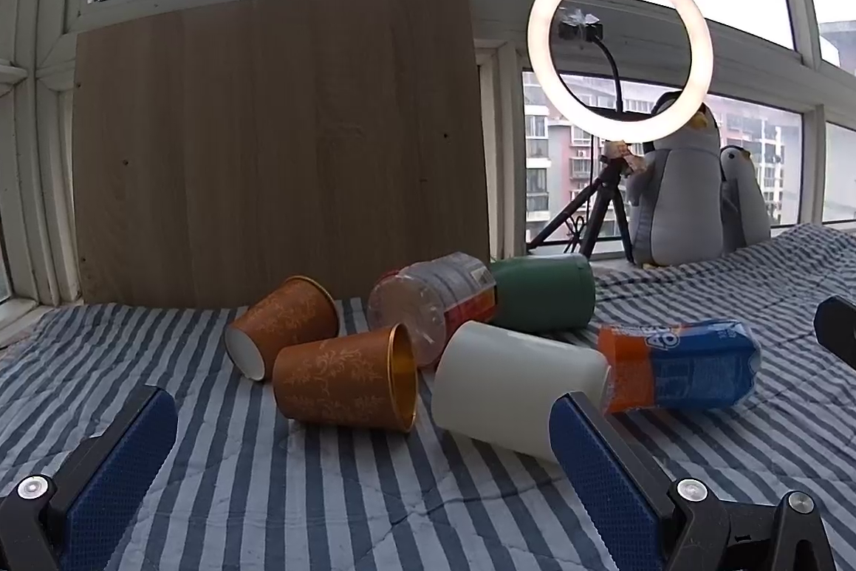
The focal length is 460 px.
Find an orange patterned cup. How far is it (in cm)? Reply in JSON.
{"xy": [360, 380], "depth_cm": 26.9}
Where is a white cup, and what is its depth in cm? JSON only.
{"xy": [499, 383], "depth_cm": 24.3}
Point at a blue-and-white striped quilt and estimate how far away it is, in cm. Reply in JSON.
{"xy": [429, 570], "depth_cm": 17.6}
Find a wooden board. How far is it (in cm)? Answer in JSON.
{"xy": [252, 143], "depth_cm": 53.8}
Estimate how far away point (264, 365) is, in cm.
35.0
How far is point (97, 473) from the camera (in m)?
0.069
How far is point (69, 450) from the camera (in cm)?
25.5
